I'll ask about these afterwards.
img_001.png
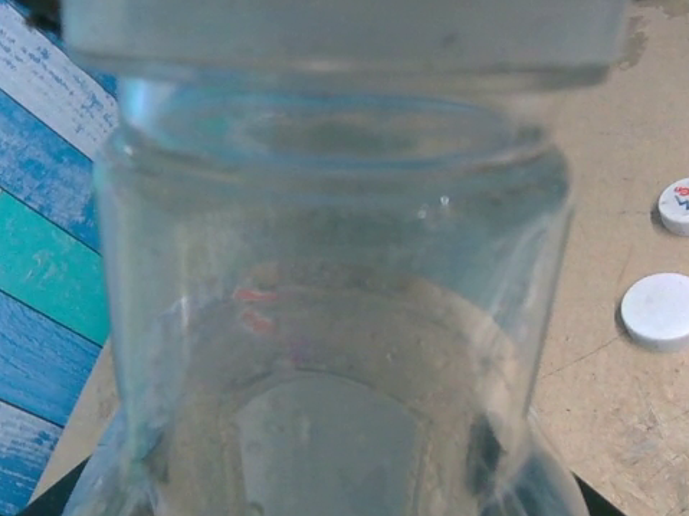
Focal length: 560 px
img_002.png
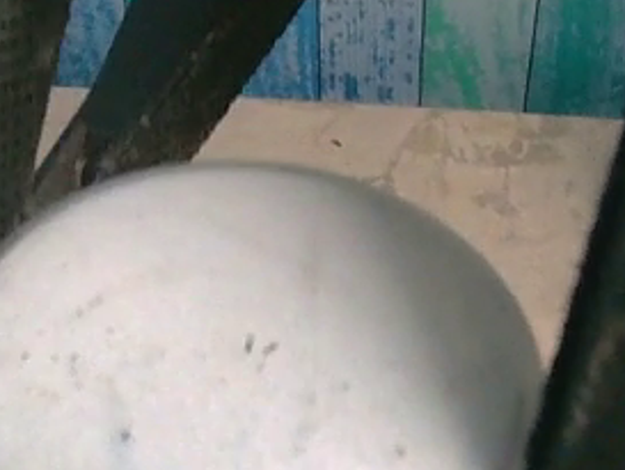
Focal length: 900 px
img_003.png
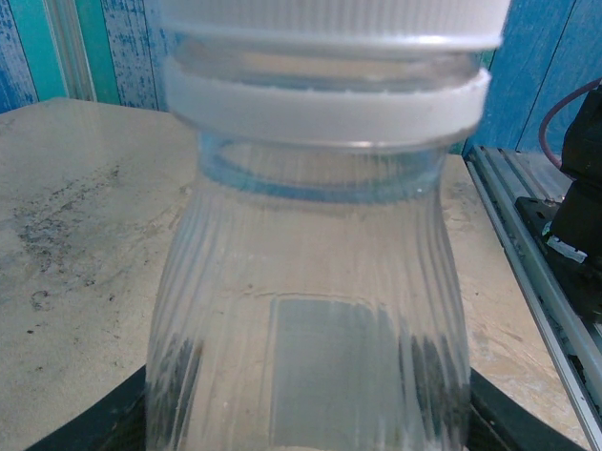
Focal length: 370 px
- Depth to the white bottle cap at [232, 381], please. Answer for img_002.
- Maybe 6.0 centimetres.
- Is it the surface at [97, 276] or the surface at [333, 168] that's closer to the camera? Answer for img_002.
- Going with the surface at [97, 276].
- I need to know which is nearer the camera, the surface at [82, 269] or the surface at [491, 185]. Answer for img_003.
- Looks like the surface at [82, 269].
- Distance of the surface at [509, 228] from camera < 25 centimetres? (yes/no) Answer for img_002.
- No
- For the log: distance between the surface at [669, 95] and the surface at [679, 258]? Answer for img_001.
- Just about 12.8 centimetres.
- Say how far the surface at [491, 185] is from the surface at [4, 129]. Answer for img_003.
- Close to 68.0 centimetres.
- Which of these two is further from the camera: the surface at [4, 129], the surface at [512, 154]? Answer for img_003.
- The farther one is the surface at [512, 154].
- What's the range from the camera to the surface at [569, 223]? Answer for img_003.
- That's 33.2 centimetres.
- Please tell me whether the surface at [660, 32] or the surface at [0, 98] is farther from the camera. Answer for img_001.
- The surface at [0, 98], I'd say.
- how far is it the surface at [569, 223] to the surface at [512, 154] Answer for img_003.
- Around 30.2 centimetres, point to point.
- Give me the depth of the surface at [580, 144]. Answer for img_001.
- 39.3 centimetres, roughly.
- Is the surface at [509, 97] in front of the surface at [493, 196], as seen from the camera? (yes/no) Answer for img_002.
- No
